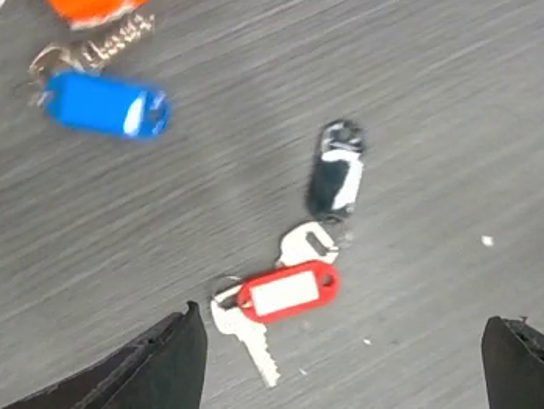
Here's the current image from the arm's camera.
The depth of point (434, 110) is 293 mm.
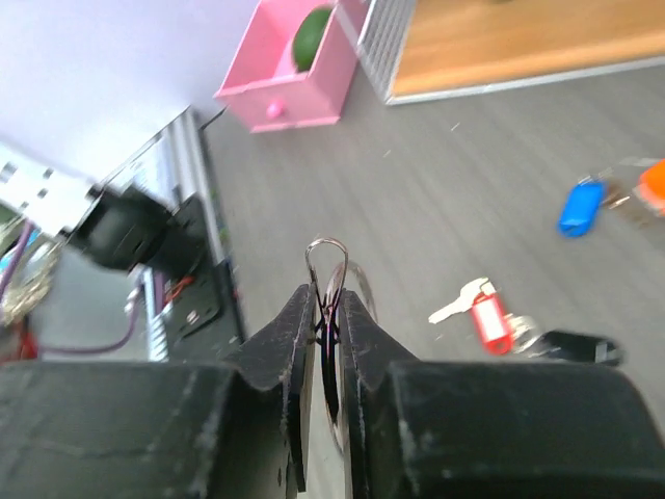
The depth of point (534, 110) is 364 mm.
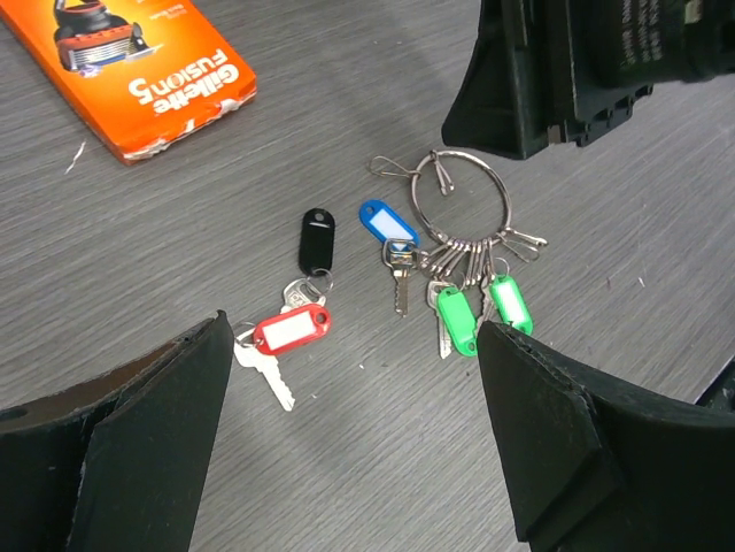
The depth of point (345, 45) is 353 mm.
